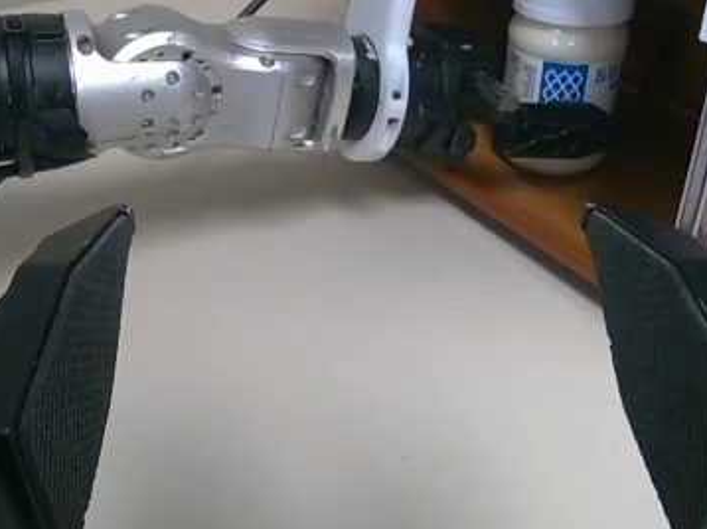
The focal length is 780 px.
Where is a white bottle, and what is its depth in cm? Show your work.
Location: (567, 30)
Endpoints: (510, 28), (627, 43)
Apparent size = √((627 − 510)² + (43 − 28)²) = 118 px
True size ≈ 5.3 cm
Distance = focal length × true size / apparent size = 780 × 5.3 / 118 = 35.0 cm
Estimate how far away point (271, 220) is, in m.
0.40
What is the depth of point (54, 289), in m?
0.08
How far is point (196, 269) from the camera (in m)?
0.37
